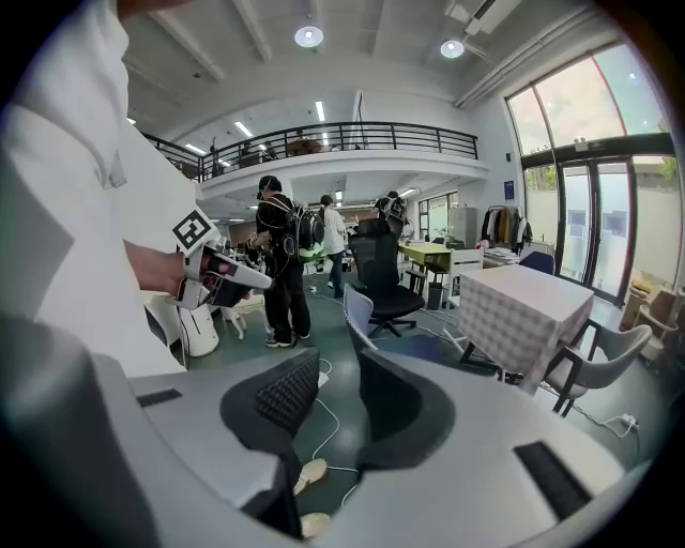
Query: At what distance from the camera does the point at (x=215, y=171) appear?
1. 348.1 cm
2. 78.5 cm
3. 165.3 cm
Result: 1. 348.1 cm
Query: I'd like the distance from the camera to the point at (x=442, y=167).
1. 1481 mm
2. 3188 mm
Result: 2. 3188 mm
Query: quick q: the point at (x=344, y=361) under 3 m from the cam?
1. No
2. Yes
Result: 2. Yes
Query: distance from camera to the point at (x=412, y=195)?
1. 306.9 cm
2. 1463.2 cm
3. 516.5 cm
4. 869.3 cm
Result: 3. 516.5 cm
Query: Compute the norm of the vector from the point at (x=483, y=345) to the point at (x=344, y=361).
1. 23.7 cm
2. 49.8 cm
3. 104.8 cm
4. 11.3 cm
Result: 3. 104.8 cm
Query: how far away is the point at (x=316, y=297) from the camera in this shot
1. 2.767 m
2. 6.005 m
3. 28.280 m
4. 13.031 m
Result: 1. 2.767 m
